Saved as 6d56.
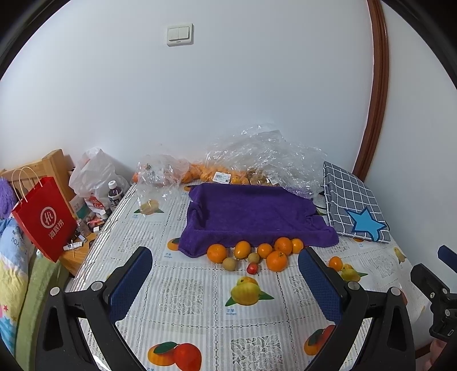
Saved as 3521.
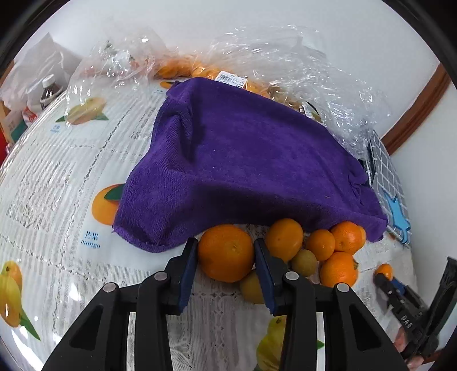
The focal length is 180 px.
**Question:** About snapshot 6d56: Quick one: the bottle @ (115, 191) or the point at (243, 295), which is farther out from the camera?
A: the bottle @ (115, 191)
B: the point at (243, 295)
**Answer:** A

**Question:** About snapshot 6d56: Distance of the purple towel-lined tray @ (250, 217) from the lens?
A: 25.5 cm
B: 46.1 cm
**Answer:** B

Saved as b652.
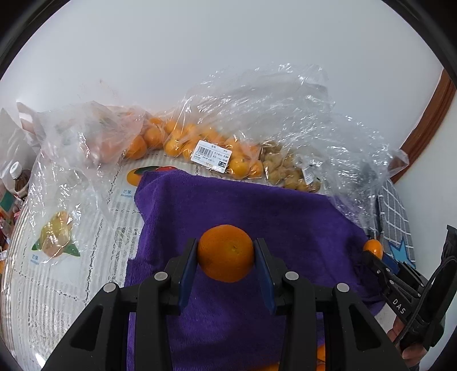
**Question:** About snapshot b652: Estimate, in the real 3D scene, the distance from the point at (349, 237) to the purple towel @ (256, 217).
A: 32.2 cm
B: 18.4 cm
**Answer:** B

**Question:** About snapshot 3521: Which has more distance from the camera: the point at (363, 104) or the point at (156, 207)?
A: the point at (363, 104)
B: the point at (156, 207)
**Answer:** A

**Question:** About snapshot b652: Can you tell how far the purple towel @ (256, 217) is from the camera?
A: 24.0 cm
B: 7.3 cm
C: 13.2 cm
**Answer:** A

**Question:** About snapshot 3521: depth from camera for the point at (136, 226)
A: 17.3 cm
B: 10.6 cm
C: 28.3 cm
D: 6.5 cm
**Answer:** B

